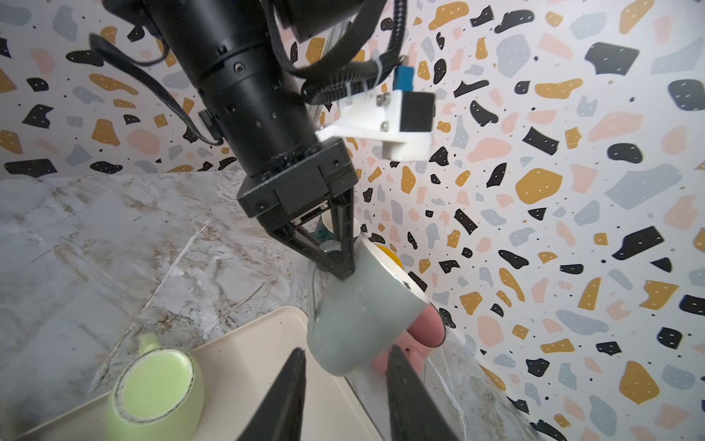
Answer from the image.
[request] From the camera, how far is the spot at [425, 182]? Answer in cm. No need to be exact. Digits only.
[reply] 58
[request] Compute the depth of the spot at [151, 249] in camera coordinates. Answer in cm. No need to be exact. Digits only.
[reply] 41
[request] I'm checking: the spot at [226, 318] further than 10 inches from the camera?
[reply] Yes.
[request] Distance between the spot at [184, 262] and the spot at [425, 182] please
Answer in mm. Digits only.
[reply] 506
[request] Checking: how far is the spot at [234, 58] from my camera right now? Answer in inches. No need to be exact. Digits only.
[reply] 5
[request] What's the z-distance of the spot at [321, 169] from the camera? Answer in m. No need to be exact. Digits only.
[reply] 0.13
